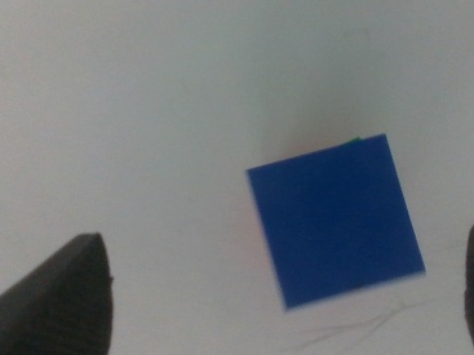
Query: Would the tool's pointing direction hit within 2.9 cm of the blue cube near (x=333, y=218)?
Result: No.
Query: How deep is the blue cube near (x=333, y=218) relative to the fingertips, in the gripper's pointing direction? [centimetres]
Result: Around 8.1 cm forward.
